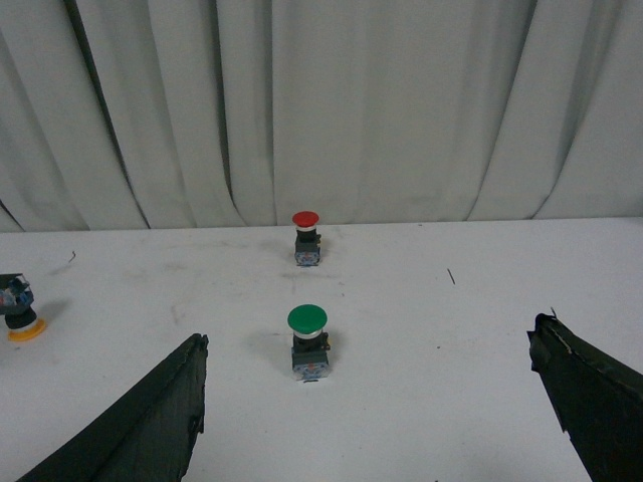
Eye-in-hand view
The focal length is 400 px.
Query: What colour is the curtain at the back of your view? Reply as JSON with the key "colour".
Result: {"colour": "grey"}
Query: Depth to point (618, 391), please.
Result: 7.3 cm
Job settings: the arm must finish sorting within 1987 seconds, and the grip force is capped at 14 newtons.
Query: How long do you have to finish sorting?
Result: 1987 seconds
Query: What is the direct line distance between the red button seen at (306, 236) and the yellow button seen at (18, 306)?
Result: 35.5 cm
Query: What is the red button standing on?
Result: A white table
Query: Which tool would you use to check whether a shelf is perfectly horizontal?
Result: A spirit level
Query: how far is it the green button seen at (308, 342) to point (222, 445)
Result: 11.8 cm
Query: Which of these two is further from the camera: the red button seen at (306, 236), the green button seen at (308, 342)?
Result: the red button
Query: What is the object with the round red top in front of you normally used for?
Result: Stopping or switching a machine by pressing it
